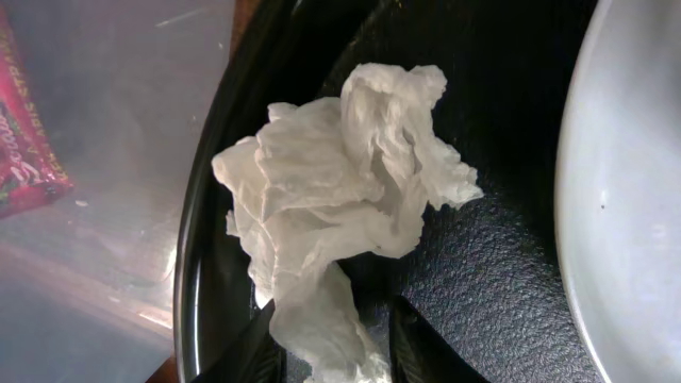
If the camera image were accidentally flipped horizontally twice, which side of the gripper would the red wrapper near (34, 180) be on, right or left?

left

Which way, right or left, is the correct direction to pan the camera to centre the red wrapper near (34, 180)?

left

